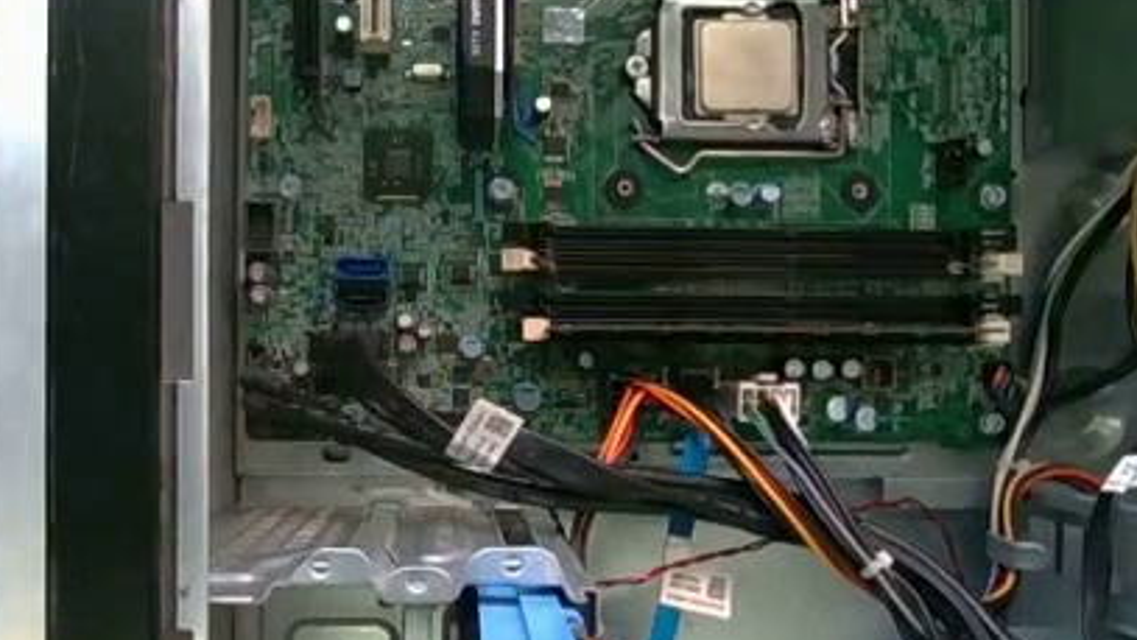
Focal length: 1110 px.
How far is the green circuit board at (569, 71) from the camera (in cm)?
35.4
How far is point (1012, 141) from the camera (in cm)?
36.0
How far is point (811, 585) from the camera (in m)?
0.37
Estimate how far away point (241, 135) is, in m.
0.35
